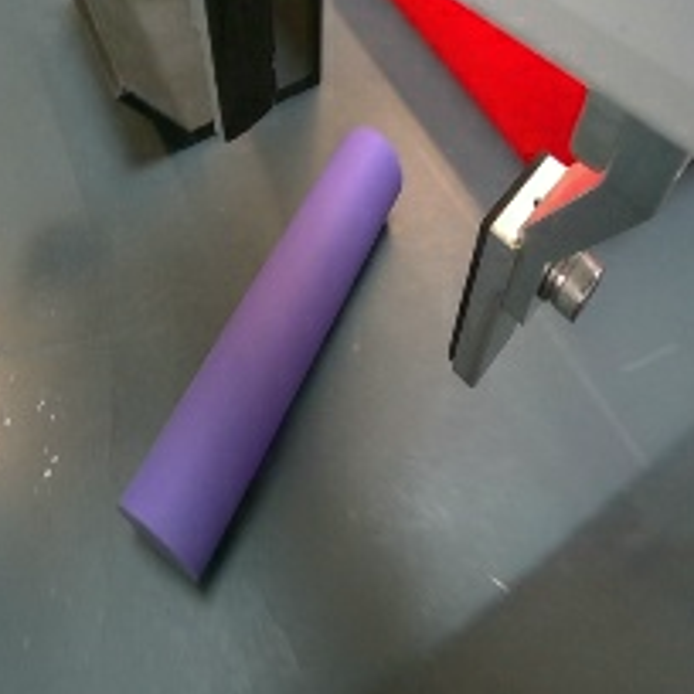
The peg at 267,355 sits 180mm from the camera.
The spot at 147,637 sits 174mm from the camera.
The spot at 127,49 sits 254mm from the camera.
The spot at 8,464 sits 194mm from the camera.
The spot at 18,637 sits 172mm from the camera.
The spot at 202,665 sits 173mm from the camera.
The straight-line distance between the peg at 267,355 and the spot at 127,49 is 159mm.
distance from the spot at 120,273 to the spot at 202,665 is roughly 128mm
